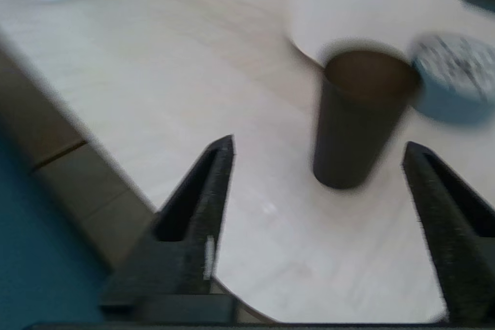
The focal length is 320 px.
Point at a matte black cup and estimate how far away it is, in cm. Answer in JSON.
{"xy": [372, 83], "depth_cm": 28.3}
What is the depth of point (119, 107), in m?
0.378
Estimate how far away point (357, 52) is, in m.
0.271
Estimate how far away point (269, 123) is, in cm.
37.9
